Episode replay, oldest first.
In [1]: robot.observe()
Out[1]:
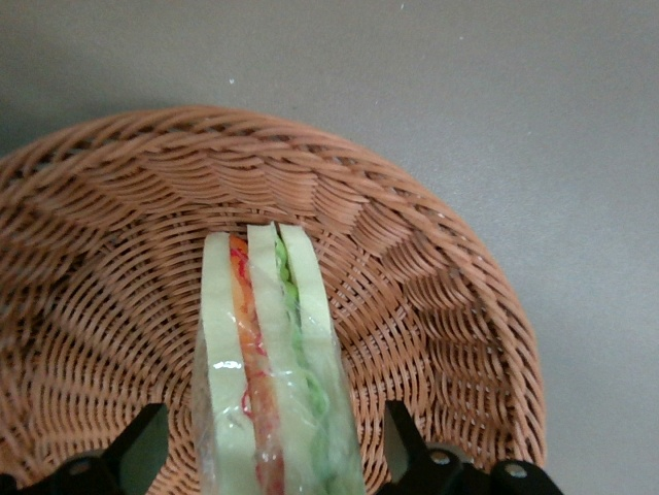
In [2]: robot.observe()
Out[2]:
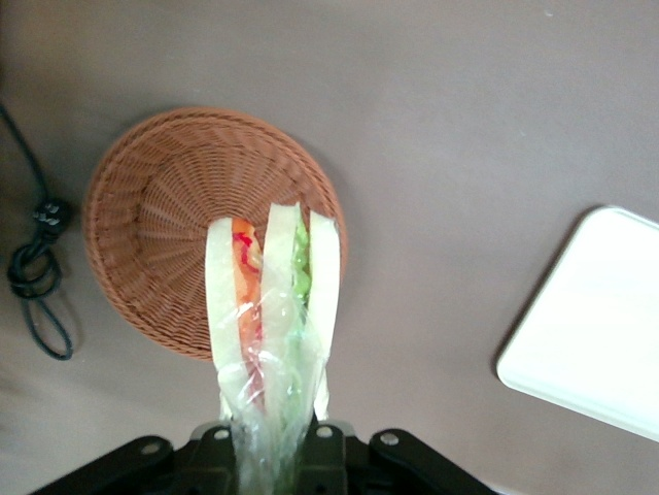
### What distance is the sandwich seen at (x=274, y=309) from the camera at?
Around 13.3 cm

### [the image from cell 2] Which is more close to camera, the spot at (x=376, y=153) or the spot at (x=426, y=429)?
The spot at (x=376, y=153)

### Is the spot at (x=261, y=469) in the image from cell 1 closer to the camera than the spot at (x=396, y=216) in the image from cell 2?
Yes

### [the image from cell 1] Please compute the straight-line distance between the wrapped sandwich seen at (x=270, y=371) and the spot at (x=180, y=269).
Around 8.8 cm

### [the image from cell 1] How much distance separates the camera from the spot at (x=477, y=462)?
Around 19.7 cm

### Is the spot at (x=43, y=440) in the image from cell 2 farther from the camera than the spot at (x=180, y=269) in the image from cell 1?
Yes

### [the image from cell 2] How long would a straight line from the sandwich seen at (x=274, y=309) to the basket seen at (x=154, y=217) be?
Around 40.5 cm

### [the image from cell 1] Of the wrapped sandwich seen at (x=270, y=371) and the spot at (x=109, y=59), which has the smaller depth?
The wrapped sandwich seen at (x=270, y=371)

